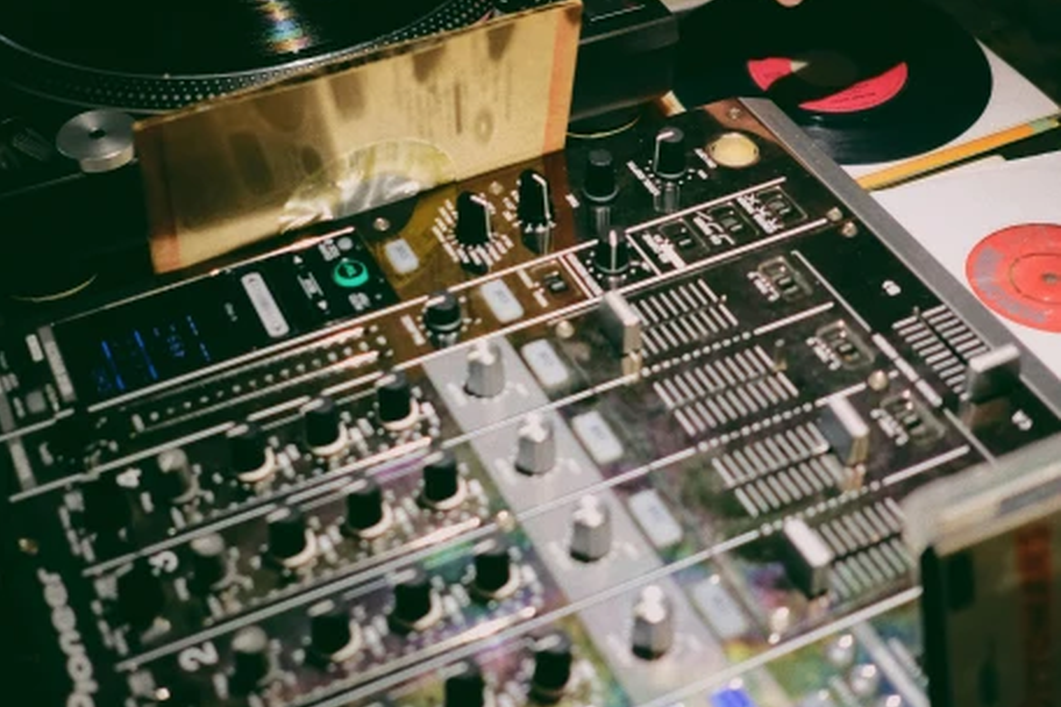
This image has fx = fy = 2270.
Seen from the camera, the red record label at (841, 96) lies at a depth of 121.9 centimeters.
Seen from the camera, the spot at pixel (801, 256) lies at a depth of 100.7 centimeters.
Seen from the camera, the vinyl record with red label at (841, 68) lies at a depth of 124.4 centimeters.
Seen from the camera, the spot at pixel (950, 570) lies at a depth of 80.9 centimeters.
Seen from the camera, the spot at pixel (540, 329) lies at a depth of 98.5 centimeters.
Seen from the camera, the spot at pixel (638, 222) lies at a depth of 103.2 centimeters.
